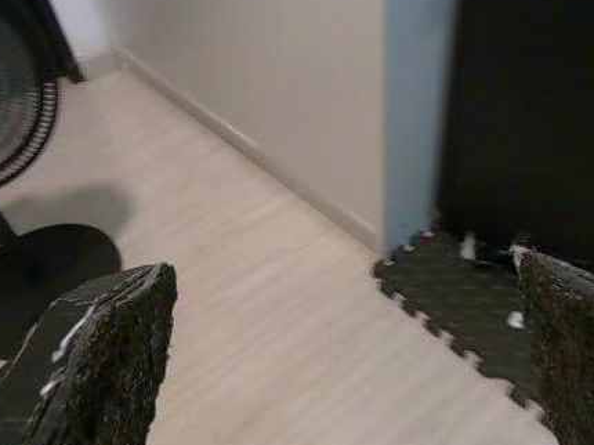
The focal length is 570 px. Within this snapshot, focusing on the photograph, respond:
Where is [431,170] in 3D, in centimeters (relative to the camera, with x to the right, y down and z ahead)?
(22.3, -8.6, 94.2)

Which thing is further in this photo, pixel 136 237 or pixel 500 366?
pixel 136 237

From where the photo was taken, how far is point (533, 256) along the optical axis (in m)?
0.103

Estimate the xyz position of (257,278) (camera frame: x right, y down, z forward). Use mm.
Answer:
(-71, 101, 1020)

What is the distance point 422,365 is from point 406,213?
25.5 centimetres

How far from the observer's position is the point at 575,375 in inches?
3.34

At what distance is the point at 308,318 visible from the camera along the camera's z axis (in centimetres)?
95.3

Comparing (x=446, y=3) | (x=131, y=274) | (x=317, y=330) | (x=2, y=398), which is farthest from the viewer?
(x=317, y=330)

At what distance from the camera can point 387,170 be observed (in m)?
0.876

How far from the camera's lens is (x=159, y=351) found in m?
0.098

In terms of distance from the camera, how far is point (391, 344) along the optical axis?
2.968 ft

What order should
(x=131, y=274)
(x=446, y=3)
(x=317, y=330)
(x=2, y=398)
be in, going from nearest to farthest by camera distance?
(x=2, y=398), (x=131, y=274), (x=446, y=3), (x=317, y=330)

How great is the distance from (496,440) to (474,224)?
0.343 m

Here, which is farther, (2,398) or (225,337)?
(225,337)

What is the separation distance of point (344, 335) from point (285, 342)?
98 millimetres

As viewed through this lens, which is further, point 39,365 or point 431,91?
point 431,91

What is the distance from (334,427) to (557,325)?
2.581 feet

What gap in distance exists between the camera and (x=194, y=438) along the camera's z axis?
83.1 cm

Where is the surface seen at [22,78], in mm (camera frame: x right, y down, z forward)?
(-396, -208, 810)

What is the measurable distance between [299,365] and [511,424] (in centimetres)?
32.1

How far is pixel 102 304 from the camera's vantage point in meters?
0.080

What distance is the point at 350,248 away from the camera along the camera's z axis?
1046mm

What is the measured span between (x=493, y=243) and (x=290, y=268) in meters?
0.352
